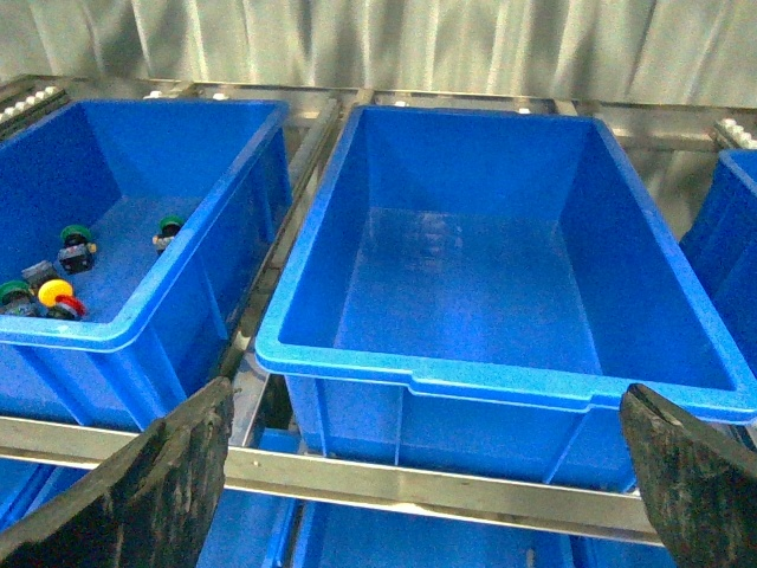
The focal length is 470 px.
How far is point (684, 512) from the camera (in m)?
0.08
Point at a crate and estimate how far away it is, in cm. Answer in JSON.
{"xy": [487, 277], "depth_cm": 66.3}
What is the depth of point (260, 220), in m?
0.63
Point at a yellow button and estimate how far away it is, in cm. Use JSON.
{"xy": [53, 289], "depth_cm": 57.5}
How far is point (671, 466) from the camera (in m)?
0.08
